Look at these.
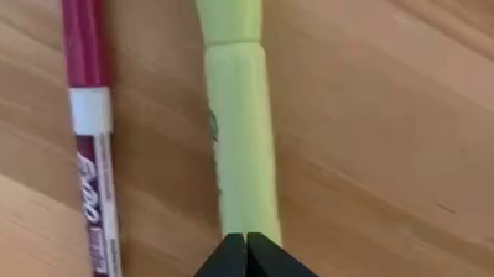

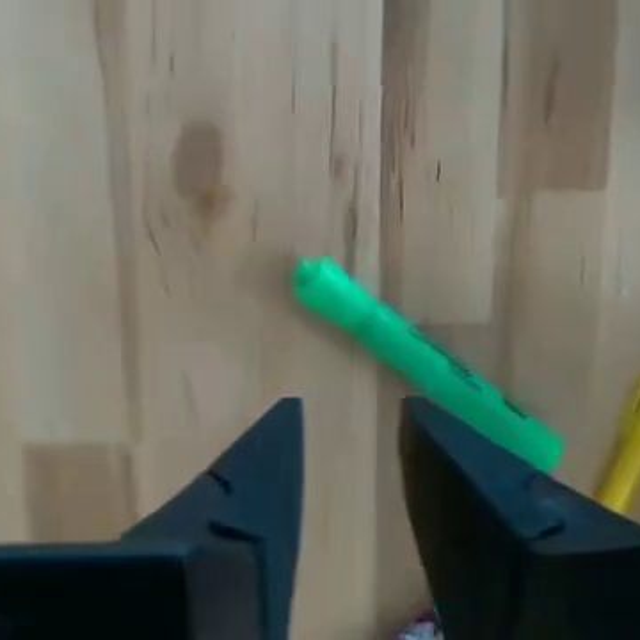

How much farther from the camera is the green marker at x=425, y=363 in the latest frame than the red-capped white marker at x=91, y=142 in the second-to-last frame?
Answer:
8.8 centimetres
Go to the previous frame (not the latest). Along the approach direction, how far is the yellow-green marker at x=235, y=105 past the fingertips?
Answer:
about 1.7 centimetres
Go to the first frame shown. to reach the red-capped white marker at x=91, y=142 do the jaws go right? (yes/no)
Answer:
no
